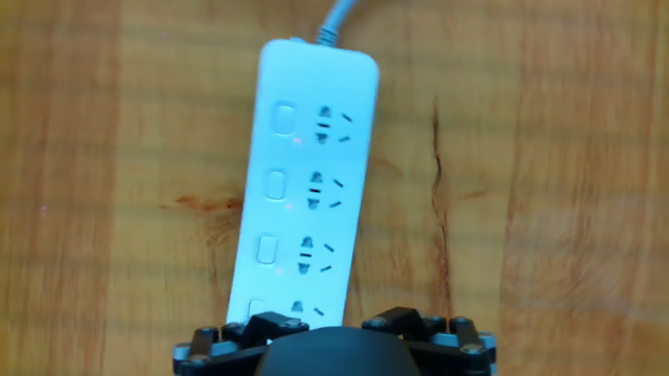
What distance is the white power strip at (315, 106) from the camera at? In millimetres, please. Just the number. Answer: 299
